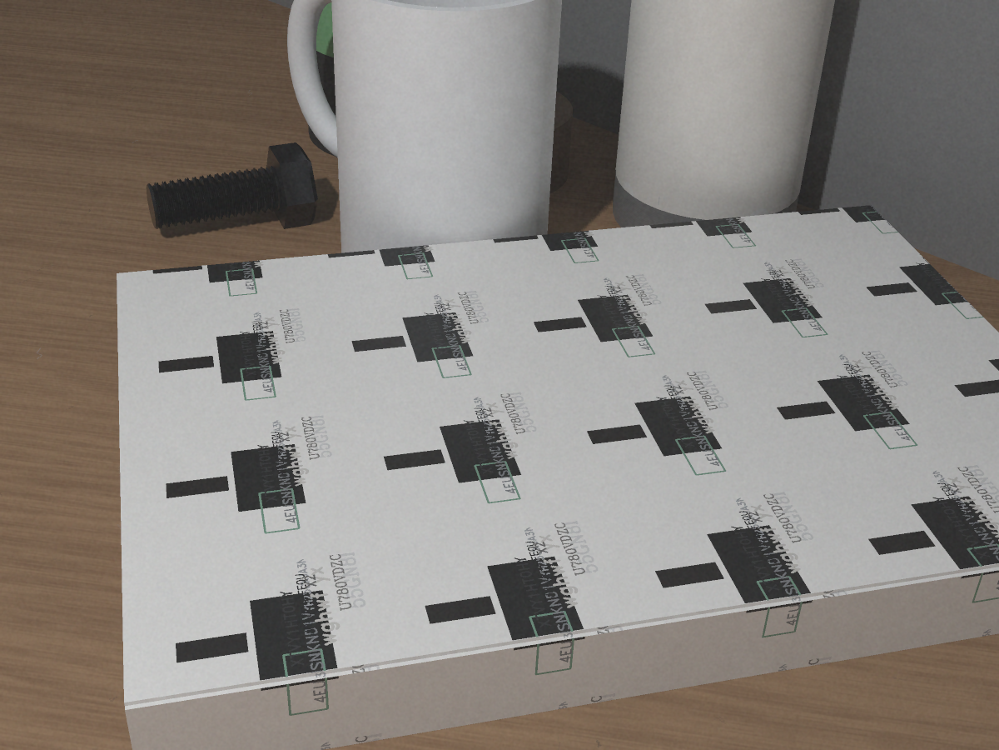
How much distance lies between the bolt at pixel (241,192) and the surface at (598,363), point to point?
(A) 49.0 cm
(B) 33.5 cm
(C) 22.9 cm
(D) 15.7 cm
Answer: D
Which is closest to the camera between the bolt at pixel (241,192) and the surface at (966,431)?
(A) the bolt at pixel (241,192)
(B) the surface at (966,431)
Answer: B
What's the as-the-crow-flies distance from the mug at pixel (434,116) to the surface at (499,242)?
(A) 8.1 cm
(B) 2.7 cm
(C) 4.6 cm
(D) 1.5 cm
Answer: C
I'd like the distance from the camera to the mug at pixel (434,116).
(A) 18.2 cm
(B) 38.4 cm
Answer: B
